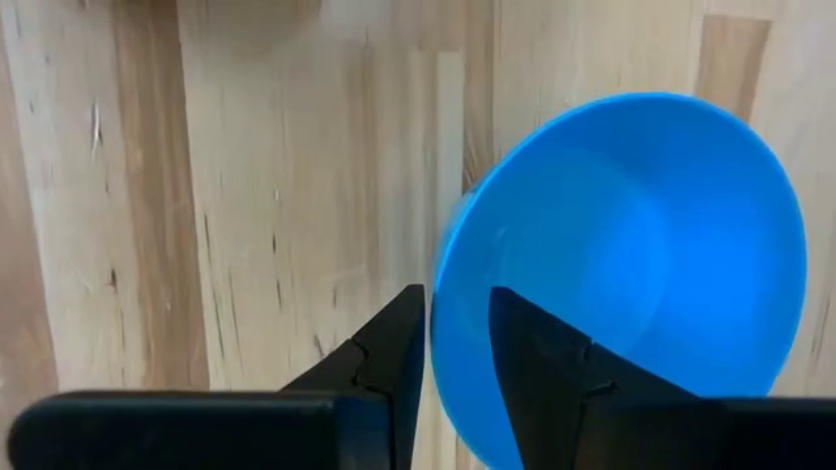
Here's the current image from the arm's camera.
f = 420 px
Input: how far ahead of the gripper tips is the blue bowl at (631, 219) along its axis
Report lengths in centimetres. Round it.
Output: The gripper's remaining advance to be level with the blue bowl at (631, 219) is 6 centimetres.
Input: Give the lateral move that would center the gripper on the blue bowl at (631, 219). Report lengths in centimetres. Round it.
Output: Compared with the fingertips, the blue bowl at (631, 219) sits off to the side by 7 centimetres to the right.
